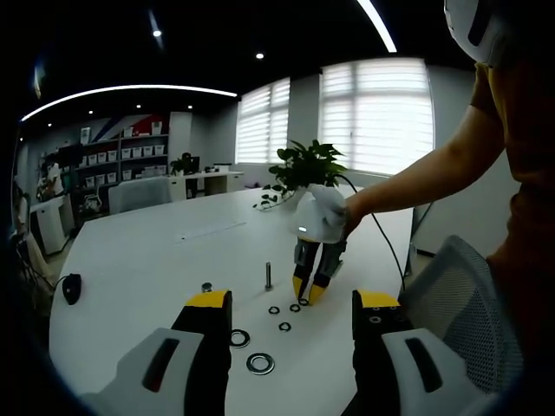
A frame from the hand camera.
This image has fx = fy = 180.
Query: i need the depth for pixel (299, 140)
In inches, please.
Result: Estimated at 114.4 in.
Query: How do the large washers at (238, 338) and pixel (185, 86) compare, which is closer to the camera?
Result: The large washers at (238, 338) is nearer.
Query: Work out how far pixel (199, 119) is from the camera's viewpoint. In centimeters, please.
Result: Its depth is about 457.7 cm.
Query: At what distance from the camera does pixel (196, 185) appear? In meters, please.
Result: Pixel (196, 185) sits about 3.116 m away.
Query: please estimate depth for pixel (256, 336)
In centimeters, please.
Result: Roughly 22.4 cm from the viewpoint.
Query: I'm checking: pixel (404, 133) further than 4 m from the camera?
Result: no
